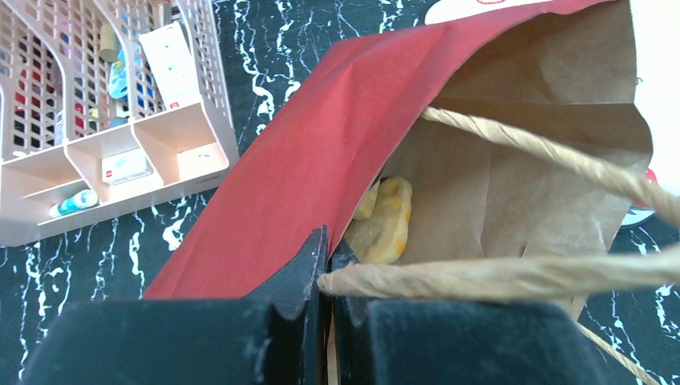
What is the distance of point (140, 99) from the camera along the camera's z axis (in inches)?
16.03

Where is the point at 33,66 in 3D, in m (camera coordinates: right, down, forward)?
(-0.407, -0.175, 0.464)

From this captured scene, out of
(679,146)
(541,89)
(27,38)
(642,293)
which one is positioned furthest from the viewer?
(27,38)

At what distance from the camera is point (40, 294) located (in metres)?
0.429

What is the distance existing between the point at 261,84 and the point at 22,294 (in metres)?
0.405

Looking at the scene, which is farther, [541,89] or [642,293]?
[642,293]

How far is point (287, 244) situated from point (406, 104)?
0.260 ft

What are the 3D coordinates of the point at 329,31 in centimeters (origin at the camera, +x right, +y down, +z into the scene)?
(-0.6, -22.6, 47.5)

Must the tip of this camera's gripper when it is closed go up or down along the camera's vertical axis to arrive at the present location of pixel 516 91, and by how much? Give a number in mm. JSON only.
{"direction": "up", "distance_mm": 84}

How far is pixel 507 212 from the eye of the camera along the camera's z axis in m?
0.266

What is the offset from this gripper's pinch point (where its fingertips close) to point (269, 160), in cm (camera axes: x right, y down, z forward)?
(-3.2, -3.7, 3.5)

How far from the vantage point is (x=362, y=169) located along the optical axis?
13.8cm

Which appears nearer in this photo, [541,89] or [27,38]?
[541,89]

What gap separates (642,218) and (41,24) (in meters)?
0.681

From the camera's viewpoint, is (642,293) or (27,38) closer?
(642,293)

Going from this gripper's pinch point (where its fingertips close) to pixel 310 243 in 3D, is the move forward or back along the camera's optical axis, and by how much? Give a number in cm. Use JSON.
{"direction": "back", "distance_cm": 2.5}

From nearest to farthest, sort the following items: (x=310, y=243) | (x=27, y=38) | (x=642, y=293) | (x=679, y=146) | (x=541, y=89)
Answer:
(x=310, y=243)
(x=541, y=89)
(x=642, y=293)
(x=679, y=146)
(x=27, y=38)

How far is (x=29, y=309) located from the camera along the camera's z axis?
42.6cm

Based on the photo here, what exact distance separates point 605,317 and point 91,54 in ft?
2.247

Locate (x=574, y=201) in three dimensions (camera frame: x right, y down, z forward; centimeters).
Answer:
(16.5, 0.4, 23.6)

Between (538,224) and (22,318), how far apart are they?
0.577 meters

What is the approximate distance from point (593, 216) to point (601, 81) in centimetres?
8.9

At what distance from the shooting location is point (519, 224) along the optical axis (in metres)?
0.257

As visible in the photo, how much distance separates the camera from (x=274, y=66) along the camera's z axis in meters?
0.473

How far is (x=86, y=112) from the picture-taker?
0.423 metres

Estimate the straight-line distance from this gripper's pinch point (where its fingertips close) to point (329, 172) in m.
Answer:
0.030

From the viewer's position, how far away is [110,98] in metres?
0.478
